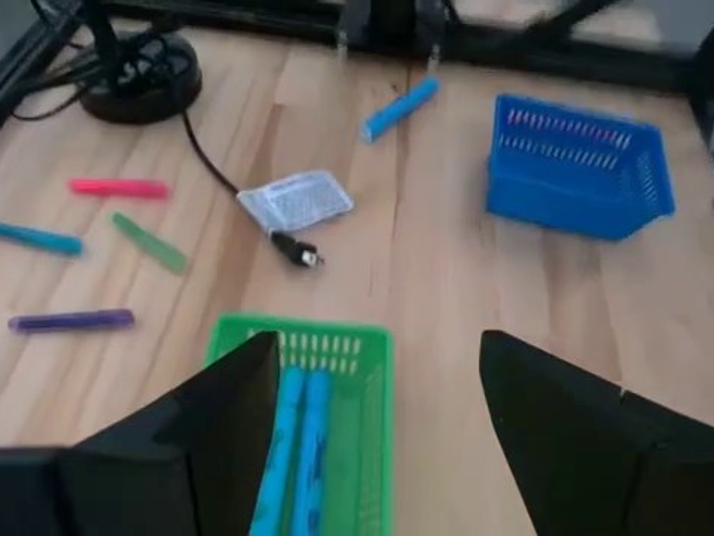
Estimate the camera's range to the light blue marker at pixel 308,503.
A) 47.5 centimetres
B) 28.4 centimetres
B
does the gripper need to shift right to line up with the pink marker at pixel 89,186
A) No
B) Yes
A
Please say if the light blue marker at pixel 308,503 is on the left or right of the tool.
A) left
B) right
A
In a straight line, how far is the green tray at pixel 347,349 from the fingertips?
A) 21.7 centimetres
B) 182.5 centimetres
C) 44.1 centimetres
D) 89.7 centimetres
A
Compute the depth of the pink marker at pixel 89,186 in camera coordinates.
A) 24.5 centimetres
B) 42.3 centimetres
B
